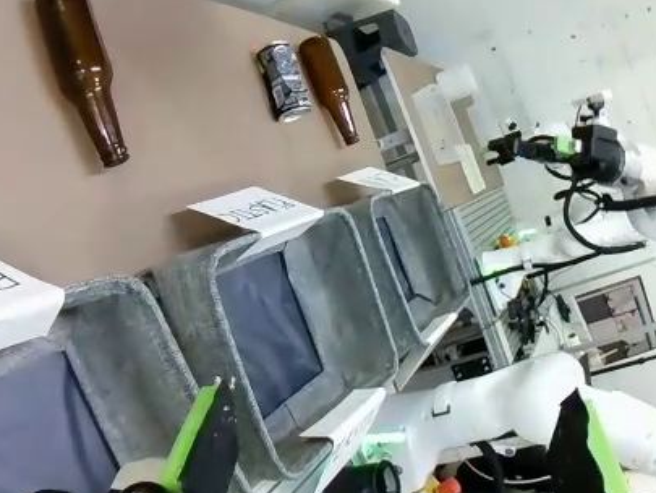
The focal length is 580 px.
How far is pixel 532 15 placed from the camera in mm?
3742

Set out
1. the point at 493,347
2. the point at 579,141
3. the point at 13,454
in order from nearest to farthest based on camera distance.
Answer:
the point at 13,454 < the point at 579,141 < the point at 493,347

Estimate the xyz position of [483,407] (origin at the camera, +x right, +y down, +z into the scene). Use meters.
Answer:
(0.266, 0.276, 0.953)

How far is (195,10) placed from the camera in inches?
31.90

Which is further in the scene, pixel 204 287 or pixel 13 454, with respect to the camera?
pixel 204 287

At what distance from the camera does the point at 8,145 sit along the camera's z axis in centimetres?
47.2

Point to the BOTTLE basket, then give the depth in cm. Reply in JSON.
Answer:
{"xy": [128, 336], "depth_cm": 44.5}

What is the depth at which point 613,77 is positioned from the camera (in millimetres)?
3612

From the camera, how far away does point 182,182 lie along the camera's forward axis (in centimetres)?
65.7

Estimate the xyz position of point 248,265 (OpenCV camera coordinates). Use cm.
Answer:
(-9.7, 2.2, 70.7)

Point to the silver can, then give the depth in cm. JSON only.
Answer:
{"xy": [276, 81], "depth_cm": 89.0}

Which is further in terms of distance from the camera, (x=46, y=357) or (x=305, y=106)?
(x=305, y=106)

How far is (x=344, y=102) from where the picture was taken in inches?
41.52

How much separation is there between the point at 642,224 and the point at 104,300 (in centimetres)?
83.2

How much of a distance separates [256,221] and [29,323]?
292 millimetres

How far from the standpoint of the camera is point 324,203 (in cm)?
91.4

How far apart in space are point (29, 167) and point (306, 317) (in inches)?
15.49

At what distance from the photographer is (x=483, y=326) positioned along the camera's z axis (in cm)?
241.9

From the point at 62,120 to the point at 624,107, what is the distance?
3939mm
